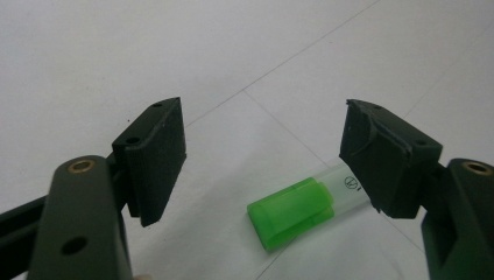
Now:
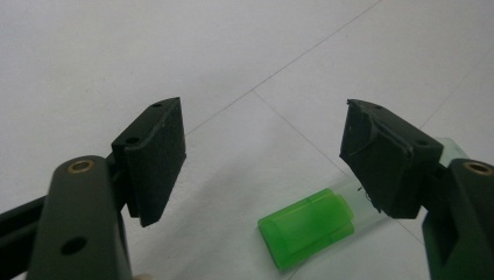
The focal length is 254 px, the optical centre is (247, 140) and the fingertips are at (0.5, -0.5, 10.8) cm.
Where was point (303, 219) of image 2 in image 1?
[288, 204]
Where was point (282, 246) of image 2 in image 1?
[269, 228]
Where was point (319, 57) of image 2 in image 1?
[306, 61]
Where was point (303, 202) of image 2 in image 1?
[289, 189]
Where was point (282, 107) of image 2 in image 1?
[270, 106]
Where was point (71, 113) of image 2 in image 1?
[72, 109]
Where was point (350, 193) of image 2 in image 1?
[330, 181]
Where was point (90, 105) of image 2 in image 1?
[90, 101]
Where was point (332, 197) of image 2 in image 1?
[315, 185]
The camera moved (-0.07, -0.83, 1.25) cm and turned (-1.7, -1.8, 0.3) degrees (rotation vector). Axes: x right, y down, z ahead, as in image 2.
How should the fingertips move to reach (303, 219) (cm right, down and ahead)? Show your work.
Match in image 1: (288, 204)
Lens distortion: small
Corrected for the turn = (288, 204) rotated by (1.7, 1.8, -0.3) degrees = (296, 196)
Shift in y = 196 - 219 = -23 px
Pixels from centre = 196 - 140 = 56 px
Depth = (focal length * move down - pixels from centre * move ahead) / shift = (254 * (-0.83) - 56 * 1.25) / (-23) = (-210.82 - 70) / (-23) = -280.82 / (-23) = 12.2 cm
Right of the camera = (x - centre x) * depth / focal length = (303 - 247) * 12.2 / 254 = 2.7 cm
Down from the camera = (y - centre y) * depth / focal length = (219 - 140) * 12.2 / 254 = 3.8 cm
From the fingertips = (right, down, depth) - fingertips = (2.7, 3.8, 12.2) - (0.5, -0.5, 10.8) = (2.2, 4.3, 1.4) cm
Is that point where the fingertips would close? no
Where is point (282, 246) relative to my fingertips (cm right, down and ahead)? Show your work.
Match in image 1: (269, 228)
Lens distortion: small
Corrected for the turn = (269, 228) rotated by (1.7, 1.8, -0.3) degrees = (277, 220)
Shift in y = 220 - 246 = -26 px
Pixels from centre = 220 - 140 = 80 px
Depth = (focal length * move down - pixels from centre * move ahead) / shift = (254 * (-0.83) - 80 * 1.25) / (-26) = (-210.82 - 100) / (-26) = -310.82 / (-26) = 12.0 cm
Right of the camera = (x - centre x) * depth / focal length = (282 - 247) * 12.0 / 254 = 1.7 cm
Down from the camera = (y - centre y) * depth / focal length = (246 - 140) * 12.0 / 254 = 5.0 cm
From the fingertips = (right, down, depth) - fingertips = (1.7, 5.0, 12.0) - (0.5, -0.5, 10.8) = (1.2, 5.5, 1.2) cm
Is that point where the fingertips would close? no
